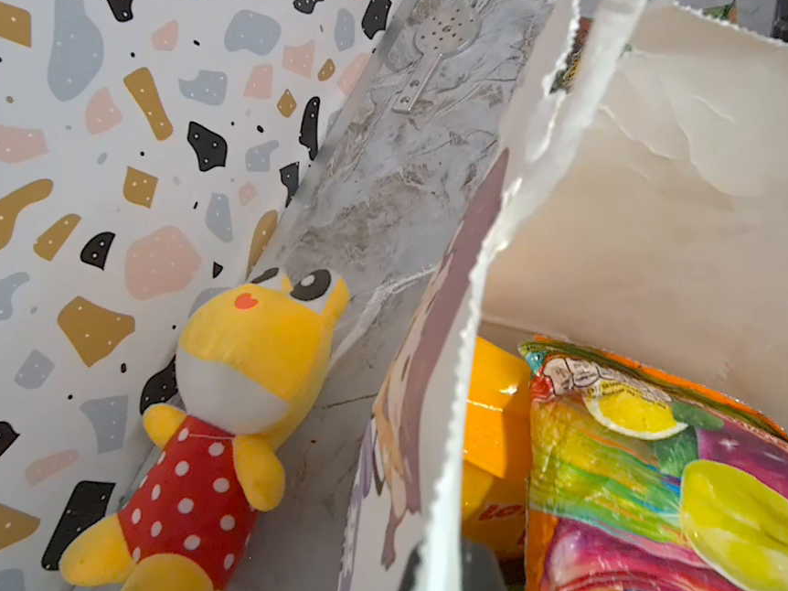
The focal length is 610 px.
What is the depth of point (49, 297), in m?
0.397
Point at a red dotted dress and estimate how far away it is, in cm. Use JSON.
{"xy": [188, 512], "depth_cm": 34.2}
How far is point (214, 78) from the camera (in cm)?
48.7
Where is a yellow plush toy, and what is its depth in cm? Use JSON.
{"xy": [255, 345], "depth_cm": 36.2}
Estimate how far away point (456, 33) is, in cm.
59.3
